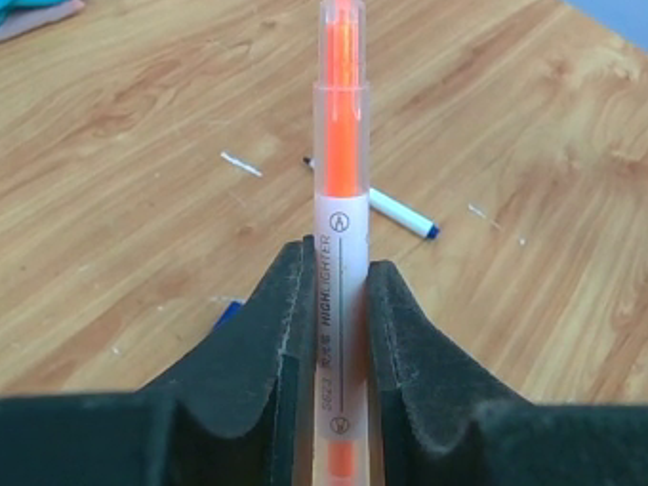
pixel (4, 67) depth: 41.5 cm
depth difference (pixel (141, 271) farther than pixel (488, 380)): 27.2 cm
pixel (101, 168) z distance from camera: 39.1 cm
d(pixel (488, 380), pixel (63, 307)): 28.5 cm
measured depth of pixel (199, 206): 39.3 cm
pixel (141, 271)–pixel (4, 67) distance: 15.5 cm
